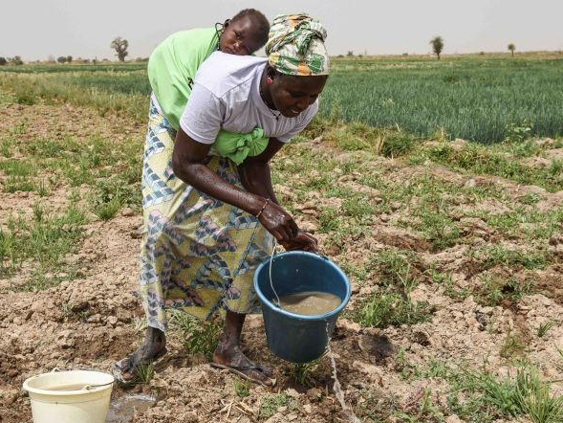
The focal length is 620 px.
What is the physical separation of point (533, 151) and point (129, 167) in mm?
4260

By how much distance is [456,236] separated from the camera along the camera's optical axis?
4.01 m

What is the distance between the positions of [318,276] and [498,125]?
6.06 metres

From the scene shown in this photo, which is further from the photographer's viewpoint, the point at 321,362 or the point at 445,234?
the point at 445,234

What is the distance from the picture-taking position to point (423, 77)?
61.5 feet

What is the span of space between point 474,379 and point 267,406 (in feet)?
2.69

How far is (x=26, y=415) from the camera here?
7.25ft

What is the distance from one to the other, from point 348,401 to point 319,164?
13.0ft

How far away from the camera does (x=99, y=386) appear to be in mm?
1837

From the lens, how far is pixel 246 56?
7.03 ft

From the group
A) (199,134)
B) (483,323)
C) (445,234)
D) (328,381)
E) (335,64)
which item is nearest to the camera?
(199,134)

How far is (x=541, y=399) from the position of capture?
216 cm

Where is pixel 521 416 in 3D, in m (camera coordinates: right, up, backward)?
(0.85, -0.73, -2.20)

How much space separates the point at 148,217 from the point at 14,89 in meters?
13.9

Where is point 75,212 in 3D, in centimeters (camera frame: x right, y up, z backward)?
(-150, -1, -452)

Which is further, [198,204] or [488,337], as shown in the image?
[488,337]

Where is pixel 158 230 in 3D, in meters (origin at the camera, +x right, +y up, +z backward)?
(-0.46, -0.07, -2.28)

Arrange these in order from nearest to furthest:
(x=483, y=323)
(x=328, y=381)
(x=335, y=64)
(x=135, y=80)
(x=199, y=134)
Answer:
(x=199, y=134), (x=328, y=381), (x=483, y=323), (x=135, y=80), (x=335, y=64)

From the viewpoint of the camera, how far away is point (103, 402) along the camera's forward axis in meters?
1.90

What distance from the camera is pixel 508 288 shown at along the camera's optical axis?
10.9ft

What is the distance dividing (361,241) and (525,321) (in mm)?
1226

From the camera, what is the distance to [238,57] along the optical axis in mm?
2108

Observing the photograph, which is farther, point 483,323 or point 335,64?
point 335,64
